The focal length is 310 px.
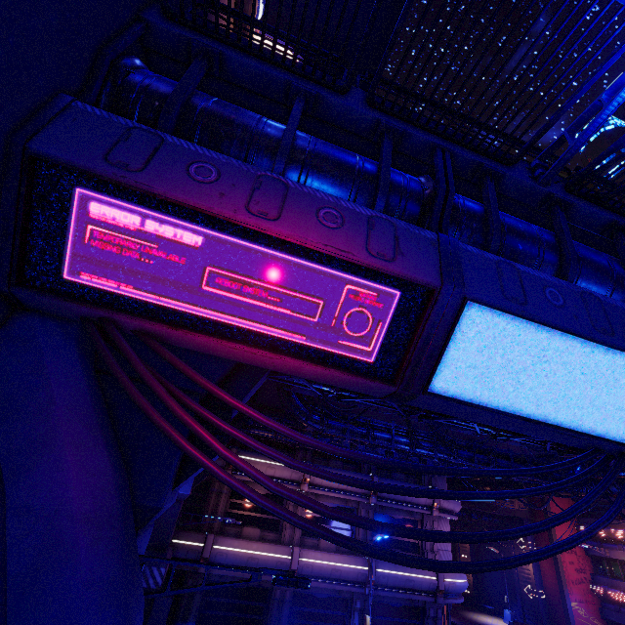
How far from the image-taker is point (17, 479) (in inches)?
120

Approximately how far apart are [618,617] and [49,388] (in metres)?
46.7

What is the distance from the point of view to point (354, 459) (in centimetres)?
387

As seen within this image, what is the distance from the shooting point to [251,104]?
5242 millimetres

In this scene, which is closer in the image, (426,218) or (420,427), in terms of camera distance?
(426,218)

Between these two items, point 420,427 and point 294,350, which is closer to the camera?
point 294,350

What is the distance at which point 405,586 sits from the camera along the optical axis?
19453 millimetres

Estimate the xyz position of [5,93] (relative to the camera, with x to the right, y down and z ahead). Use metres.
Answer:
(-2.81, -2.01, 2.86)

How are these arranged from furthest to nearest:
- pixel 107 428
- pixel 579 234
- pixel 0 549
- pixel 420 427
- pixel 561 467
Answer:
1. pixel 420 427
2. pixel 579 234
3. pixel 561 467
4. pixel 107 428
5. pixel 0 549

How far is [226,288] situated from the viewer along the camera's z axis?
368 centimetres

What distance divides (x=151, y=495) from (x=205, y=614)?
18563 mm

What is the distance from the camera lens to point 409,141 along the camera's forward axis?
17.4 ft

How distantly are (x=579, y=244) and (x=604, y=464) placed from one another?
383cm

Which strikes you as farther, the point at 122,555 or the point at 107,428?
the point at 107,428

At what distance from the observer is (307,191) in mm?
3961

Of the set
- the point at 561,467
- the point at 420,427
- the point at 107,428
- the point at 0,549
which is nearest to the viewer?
the point at 0,549

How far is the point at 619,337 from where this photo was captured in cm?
448

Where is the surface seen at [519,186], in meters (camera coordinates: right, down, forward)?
(3.76, -2.30, 5.68)

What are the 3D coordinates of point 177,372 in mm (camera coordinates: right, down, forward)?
(-2504, 1112, 5785)

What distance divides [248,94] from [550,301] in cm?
561

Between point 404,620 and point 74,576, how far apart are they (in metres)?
24.9

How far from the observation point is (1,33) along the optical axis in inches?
105

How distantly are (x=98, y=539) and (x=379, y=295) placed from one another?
3960mm
